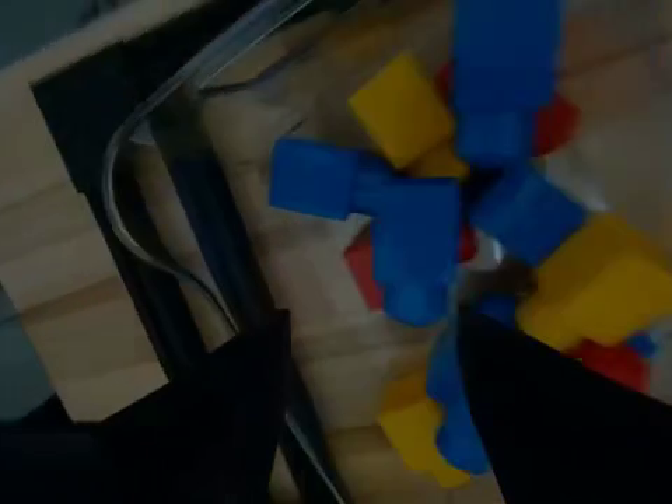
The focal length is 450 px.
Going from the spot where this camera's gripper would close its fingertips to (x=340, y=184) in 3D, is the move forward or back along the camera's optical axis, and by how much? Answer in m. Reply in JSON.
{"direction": "forward", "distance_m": 0.077}

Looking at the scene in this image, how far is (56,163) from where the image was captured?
0.878 ft

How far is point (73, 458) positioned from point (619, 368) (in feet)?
0.640

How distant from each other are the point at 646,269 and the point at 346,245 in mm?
136

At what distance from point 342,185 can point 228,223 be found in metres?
0.081

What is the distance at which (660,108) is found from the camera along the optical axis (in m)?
0.196

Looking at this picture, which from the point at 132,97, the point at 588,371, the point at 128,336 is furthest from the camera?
the point at 128,336

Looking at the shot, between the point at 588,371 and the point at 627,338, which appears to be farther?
the point at 627,338

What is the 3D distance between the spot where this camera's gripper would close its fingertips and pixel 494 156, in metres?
0.089

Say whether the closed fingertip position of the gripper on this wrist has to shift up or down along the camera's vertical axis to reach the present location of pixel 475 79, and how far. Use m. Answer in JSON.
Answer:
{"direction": "up", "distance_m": 0.078}

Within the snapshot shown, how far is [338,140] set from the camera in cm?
22.9

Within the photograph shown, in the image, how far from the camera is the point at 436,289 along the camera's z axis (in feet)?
0.571

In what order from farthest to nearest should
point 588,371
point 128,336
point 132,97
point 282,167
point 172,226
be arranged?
point 128,336, point 172,226, point 132,97, point 282,167, point 588,371

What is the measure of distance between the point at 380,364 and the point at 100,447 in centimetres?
23.5

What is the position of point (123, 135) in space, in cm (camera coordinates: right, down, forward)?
(-10.8, -5.9, 23.0)

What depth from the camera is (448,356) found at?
20.4cm

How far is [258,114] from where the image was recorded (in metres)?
0.235

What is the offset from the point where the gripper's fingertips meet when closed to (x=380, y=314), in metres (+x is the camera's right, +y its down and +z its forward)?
(0.014, 0.014, 0.143)

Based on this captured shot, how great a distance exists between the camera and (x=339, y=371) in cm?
26.8

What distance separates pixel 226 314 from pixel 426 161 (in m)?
0.134

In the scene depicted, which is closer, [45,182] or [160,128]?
[160,128]

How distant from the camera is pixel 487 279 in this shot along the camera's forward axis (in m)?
0.229

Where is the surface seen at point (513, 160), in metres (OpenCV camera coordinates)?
(0.064, -0.033, 0.163)

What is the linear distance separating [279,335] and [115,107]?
19.1cm

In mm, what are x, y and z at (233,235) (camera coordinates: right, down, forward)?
(-54, -9, 240)

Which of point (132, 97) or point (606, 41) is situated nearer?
point (606, 41)

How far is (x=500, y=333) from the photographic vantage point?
0.091 meters
